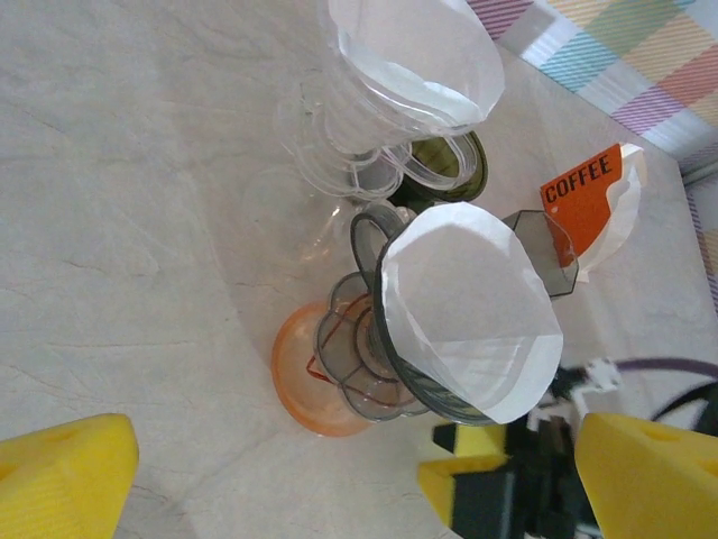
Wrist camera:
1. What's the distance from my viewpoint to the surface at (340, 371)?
roughly 25.6 cm
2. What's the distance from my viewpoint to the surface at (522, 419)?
roughly 33.2 cm
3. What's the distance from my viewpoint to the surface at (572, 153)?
roughly 65.3 cm
